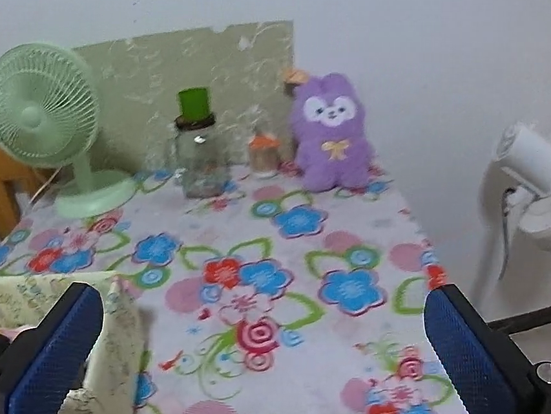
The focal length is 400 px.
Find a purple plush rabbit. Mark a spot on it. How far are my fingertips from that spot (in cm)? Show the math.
Where the fingertips would meet: at (265, 284), depth ≈ 12.9 cm
Purple plush rabbit: at (328, 115), depth ≈ 68.6 cm
Ahead = object depth - fingertip depth = 68.6 - 12.9 = 55.7 cm
Right of the fingertips ≈ 11.5 cm
Down from the fingertips ≈ -14.0 cm
Straight-line distance = √(ahead² + right² + down²) = √(55.7² + 11.5² + (-14.0)²) = 58.6 cm
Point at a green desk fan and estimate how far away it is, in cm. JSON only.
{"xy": [41, 103], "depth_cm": 53.9}
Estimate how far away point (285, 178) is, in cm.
74.7
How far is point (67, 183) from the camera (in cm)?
76.2
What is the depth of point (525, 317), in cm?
108.5
